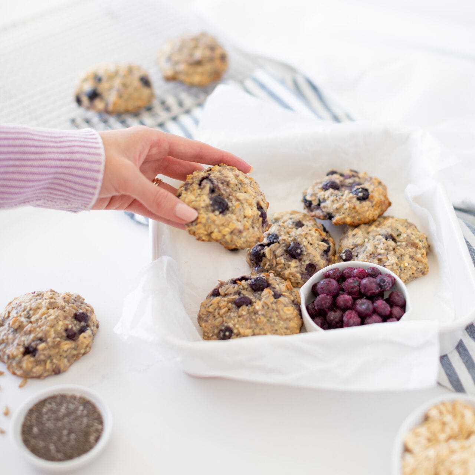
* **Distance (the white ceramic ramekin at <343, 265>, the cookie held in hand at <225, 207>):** 115 mm.
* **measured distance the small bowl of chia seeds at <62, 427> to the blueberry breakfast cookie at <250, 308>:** 170 mm.
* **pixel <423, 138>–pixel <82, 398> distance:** 394 mm.
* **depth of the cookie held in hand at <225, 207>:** 604 mm.
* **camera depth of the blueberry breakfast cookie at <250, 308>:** 612 mm.
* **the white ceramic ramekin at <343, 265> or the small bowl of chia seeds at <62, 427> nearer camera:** The small bowl of chia seeds.
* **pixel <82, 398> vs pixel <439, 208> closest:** Pixel <82, 398>.
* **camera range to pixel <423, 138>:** 725 mm.
